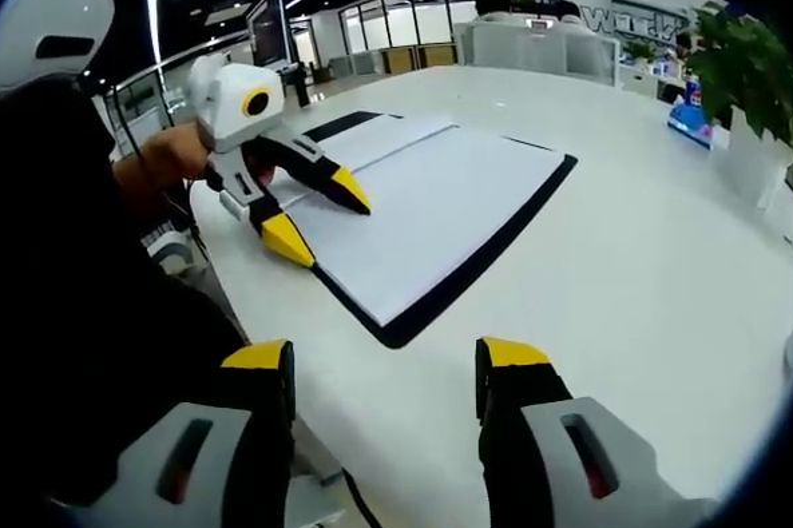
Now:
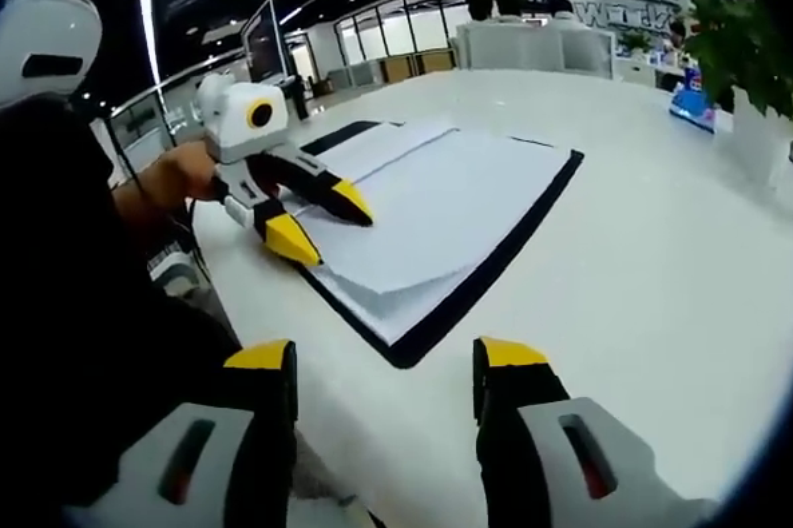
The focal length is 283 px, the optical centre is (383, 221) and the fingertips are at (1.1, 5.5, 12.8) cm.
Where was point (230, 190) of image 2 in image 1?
[224, 183]
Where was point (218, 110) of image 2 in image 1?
[211, 96]
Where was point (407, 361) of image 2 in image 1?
[397, 342]
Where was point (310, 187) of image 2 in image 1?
[309, 173]
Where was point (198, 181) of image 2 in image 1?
[192, 166]
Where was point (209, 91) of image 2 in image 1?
[200, 77]
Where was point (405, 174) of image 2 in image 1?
[404, 167]
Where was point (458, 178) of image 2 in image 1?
[453, 174]
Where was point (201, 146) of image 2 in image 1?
[193, 132]
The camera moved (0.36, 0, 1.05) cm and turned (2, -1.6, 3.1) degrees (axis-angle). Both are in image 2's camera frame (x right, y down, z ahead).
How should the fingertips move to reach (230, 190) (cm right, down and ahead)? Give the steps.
Same point in image 1: (224, 183)
Lens distortion: too large to triangulate
Estimated depth ≈ 21.0 cm
Right of the camera ≈ -12.8 cm
Down from the camera ≈ -2.6 cm
From the fingertips = (right, down, depth) - fingertips = (-12.8, -2.6, 21.0) - (1.1, 5.5, 12.8) = (-13.9, -8.1, 8.2) cm
Would closing now pinch that exact spot? no
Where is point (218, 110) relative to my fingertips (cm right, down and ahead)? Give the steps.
Same point in image 1: (211, 96)
Lens distortion: too large to triangulate
Estimated depth ≈ 20.9 cm
Right of the camera ≈ -14.9 cm
Down from the camera ≈ -10.1 cm
From the fingertips = (right, down, depth) - fingertips = (-14.9, -10.1, 20.9) - (1.1, 5.5, 12.8) = (-16.0, -15.6, 8.1) cm
Would closing now pinch that exact spot? no
